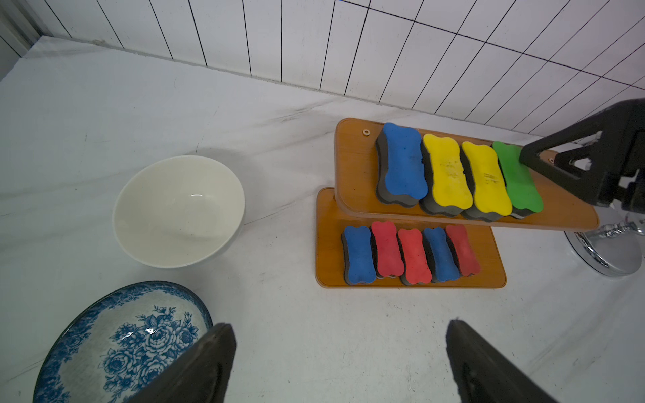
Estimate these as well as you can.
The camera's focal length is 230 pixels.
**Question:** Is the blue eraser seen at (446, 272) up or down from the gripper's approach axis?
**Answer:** Shift down.

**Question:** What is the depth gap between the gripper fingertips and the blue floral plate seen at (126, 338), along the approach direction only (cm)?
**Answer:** 7.6 cm more.

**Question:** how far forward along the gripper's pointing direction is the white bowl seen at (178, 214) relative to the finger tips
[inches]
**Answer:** That'd be 7.2 in.

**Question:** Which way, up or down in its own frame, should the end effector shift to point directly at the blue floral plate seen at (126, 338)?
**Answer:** You'd move down.

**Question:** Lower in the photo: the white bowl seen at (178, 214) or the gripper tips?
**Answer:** The gripper tips are lower in the photo.

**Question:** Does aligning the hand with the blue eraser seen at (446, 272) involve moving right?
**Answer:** Yes

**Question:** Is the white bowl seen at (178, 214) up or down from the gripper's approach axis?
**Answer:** Move down.

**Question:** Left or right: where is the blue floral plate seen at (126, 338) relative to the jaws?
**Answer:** Should be left.

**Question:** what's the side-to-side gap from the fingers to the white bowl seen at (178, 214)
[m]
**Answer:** Approximately 0.194 m to the left.

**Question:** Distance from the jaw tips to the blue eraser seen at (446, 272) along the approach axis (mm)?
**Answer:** That'd be 167 mm.

